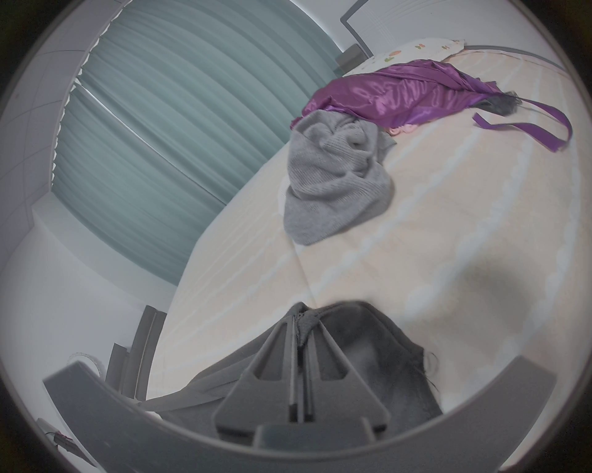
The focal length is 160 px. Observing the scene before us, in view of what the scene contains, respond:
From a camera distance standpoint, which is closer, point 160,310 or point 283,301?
point 283,301

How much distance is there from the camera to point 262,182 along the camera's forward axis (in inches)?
27.04

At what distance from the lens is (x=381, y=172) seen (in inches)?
6.48

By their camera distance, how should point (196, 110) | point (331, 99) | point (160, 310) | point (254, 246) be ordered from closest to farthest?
1. point (331, 99)
2. point (254, 246)
3. point (196, 110)
4. point (160, 310)

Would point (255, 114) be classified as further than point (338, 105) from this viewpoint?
Yes

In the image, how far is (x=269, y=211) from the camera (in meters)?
0.409

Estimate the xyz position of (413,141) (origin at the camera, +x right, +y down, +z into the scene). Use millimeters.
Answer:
(182, -147, 189)

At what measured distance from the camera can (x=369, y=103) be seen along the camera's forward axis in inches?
7.68

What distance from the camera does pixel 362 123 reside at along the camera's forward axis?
0.658 feet

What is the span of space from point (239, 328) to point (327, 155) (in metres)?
0.279

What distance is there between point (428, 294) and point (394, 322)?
0.112 feet

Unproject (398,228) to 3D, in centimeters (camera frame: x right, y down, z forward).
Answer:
(10.3, -0.8, 14.3)

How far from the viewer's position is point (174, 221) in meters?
1.449

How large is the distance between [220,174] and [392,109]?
1.414 meters

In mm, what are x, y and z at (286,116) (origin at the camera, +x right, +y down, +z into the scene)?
(-73, -994, 1137)

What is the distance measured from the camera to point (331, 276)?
169mm

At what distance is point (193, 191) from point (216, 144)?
498 millimetres

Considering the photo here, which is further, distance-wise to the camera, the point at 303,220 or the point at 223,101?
the point at 223,101

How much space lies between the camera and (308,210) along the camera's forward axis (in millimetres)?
215

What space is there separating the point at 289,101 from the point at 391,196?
4.602ft

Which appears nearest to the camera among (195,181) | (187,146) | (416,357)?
(416,357)

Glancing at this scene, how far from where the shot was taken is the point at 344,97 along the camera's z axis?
0.196 m

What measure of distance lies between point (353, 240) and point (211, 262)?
0.531m
